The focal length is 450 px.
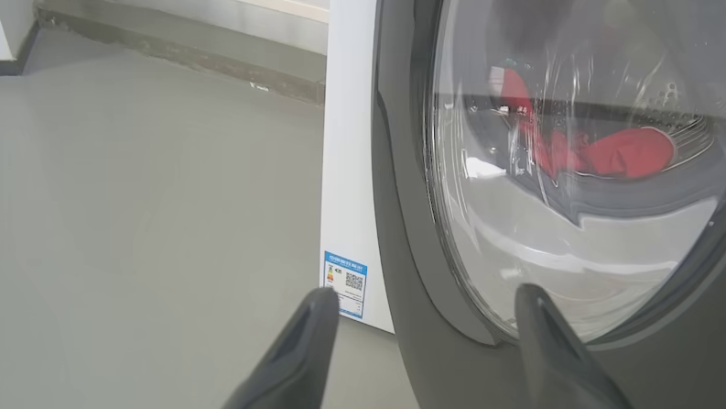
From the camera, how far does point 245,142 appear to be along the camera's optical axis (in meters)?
1.025

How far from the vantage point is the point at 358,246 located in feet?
1.911

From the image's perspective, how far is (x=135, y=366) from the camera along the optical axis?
55.9 centimetres

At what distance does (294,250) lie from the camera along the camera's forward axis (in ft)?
2.528

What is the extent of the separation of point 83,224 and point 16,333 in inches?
8.46

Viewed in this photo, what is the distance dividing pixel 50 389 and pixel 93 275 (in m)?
0.183

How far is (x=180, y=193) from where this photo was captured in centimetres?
84.8

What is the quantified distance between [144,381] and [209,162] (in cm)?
49.0

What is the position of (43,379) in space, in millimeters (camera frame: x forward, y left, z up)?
(531, 364, -200)

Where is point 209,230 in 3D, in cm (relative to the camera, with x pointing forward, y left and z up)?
(77.9, 25.1, -4.6)

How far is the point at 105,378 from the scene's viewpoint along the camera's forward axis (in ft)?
1.781

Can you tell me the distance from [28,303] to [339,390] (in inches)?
16.41

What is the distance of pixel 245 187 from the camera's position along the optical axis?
891 millimetres

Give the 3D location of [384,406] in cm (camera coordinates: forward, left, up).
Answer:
(55.7, -2.7, -26.3)

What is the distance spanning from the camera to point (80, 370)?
547 mm

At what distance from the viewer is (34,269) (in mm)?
662

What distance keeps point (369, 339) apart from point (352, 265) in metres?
0.124
